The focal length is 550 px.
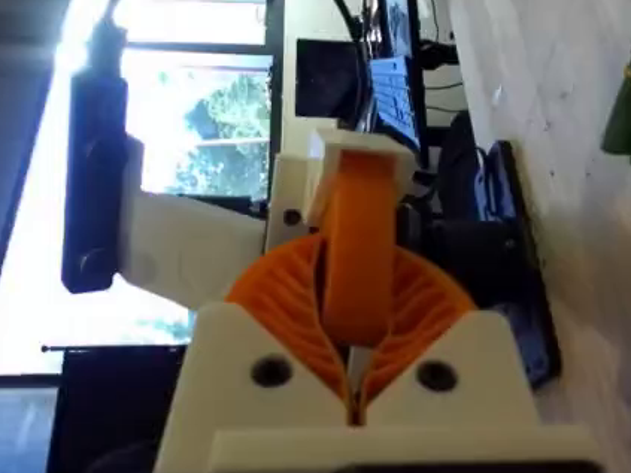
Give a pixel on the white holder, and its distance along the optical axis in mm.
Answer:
(197, 243), 291 mm

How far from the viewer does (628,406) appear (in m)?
0.298

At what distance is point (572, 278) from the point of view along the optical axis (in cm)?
36.1

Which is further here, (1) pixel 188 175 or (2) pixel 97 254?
(1) pixel 188 175

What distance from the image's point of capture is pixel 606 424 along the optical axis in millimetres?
320

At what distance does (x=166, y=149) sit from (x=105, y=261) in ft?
10.813

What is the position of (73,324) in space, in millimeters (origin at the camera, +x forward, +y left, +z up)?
(2513, 1084, -395)

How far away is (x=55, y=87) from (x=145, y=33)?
861 millimetres

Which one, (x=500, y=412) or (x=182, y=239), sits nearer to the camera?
(x=500, y=412)

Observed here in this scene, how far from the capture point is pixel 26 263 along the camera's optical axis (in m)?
2.610

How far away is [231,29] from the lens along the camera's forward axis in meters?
3.659

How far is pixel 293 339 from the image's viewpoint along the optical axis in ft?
0.430

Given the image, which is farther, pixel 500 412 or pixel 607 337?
pixel 607 337

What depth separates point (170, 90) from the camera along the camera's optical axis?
3549mm

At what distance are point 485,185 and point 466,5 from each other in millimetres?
234

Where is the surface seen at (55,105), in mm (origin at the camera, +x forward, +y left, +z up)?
(2953, 1385, 704)

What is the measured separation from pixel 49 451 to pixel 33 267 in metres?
0.995

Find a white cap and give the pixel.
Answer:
(367, 145)

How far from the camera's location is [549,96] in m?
0.393
